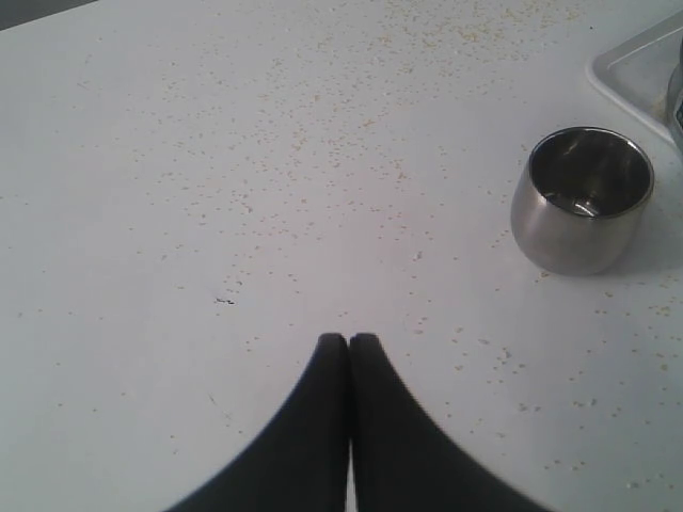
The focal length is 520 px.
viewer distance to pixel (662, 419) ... 293 millimetres
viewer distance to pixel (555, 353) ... 321 millimetres
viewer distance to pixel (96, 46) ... 561 millimetres
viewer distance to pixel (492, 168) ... 403 millimetres
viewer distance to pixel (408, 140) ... 430 millimetres
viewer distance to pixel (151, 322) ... 372 millimetres
